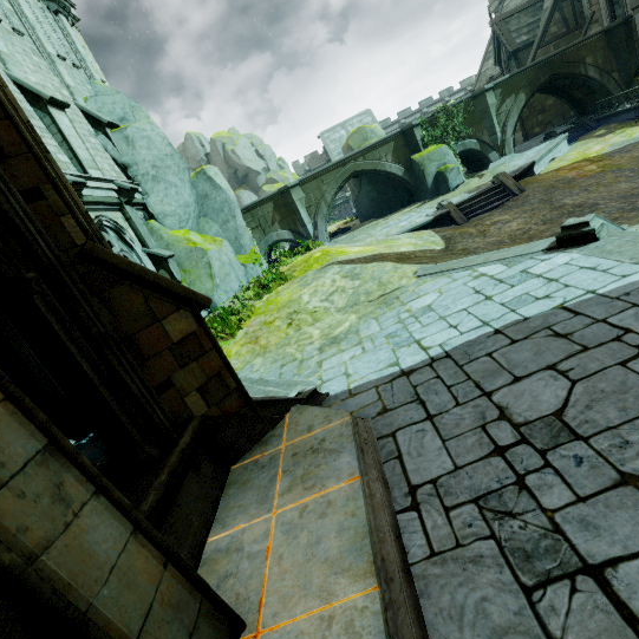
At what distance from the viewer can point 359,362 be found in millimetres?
6821

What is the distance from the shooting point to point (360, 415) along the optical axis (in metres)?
5.22

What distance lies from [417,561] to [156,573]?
1.90m

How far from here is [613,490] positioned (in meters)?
2.72

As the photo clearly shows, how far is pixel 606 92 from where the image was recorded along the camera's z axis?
2517 cm

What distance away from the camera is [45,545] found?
1.96 meters

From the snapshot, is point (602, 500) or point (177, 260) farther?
point (177, 260)

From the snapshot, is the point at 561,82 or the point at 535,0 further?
the point at 535,0

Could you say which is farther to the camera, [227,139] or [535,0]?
[227,139]

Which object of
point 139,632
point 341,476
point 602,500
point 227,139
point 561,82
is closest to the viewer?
point 139,632

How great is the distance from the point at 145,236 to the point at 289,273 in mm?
5301

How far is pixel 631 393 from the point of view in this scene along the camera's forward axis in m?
3.42

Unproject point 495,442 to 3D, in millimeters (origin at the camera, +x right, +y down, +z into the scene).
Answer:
(1744, 1212, 3661)

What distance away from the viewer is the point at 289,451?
4.64 metres

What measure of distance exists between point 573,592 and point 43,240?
5.08 metres

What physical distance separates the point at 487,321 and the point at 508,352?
3.77ft

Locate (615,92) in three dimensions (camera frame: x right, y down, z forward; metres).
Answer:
(20.12, -15.39, 25.05)

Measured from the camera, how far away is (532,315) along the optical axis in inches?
217

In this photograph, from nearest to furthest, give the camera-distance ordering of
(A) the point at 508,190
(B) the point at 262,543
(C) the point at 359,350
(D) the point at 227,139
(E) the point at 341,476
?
1. (B) the point at 262,543
2. (E) the point at 341,476
3. (C) the point at 359,350
4. (A) the point at 508,190
5. (D) the point at 227,139

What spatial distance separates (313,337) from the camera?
940 centimetres

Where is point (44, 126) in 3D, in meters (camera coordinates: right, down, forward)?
(-8.12, -5.70, 11.56)

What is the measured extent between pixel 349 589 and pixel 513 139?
1197 inches

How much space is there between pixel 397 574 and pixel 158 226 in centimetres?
1504
